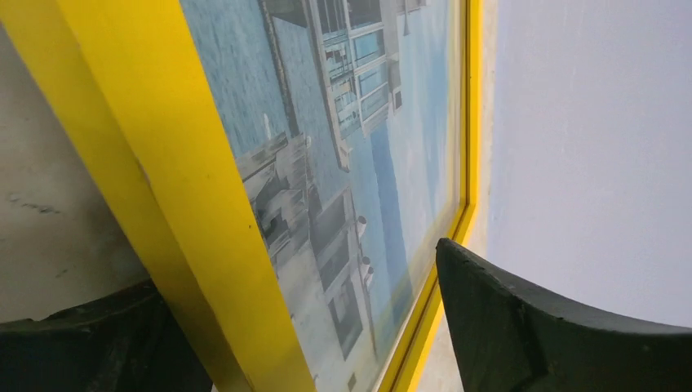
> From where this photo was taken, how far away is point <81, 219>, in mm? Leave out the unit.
94
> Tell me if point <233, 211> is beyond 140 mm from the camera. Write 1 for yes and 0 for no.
0
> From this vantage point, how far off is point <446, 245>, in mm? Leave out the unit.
137
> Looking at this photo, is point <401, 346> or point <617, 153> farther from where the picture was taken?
point <617, 153>
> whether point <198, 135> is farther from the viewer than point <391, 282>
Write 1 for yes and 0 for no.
0
